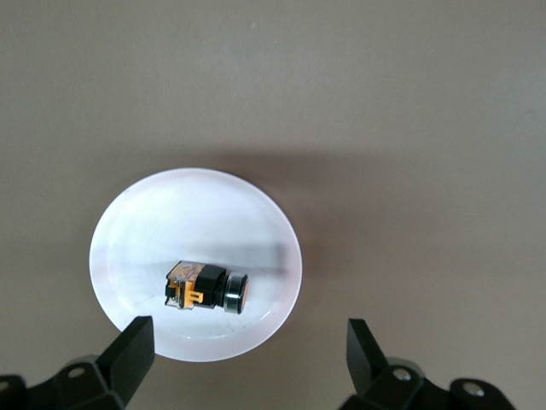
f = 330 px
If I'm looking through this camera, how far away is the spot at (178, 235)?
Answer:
11.7 inches
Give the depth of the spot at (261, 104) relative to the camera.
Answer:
10.7 inches
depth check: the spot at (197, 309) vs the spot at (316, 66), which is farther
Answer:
The spot at (197, 309)
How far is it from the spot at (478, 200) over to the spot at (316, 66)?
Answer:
7.5 inches
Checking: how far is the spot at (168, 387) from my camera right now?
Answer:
13.3 inches
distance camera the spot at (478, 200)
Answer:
11.9 inches
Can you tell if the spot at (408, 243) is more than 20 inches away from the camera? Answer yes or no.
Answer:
No
